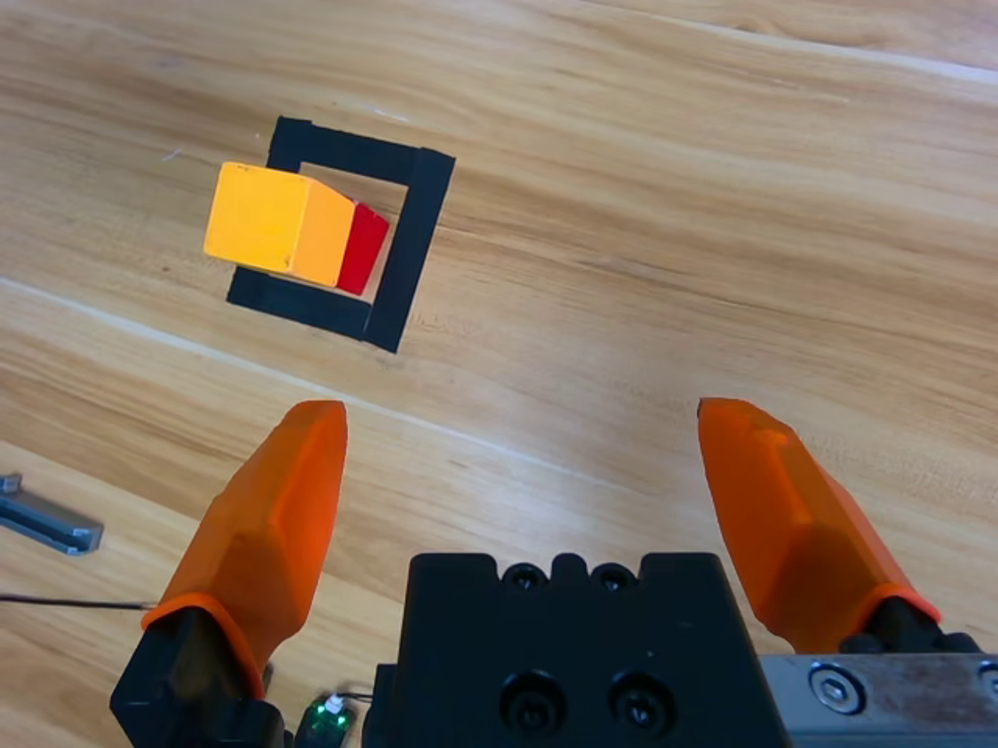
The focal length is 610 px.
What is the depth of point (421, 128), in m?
0.307
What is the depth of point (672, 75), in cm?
28.3
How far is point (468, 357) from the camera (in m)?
0.301
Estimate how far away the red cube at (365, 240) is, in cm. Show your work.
Physical span ≈ 4.1 cm
Opposite edges: (353, 294), (373, 210)
Span in pixels = √((373 − 353)² + (294 − 210)²) = 86 px
Depth = focal length × physical span / span in pixels = 610 × 4.1 / 86 = 29.1 cm
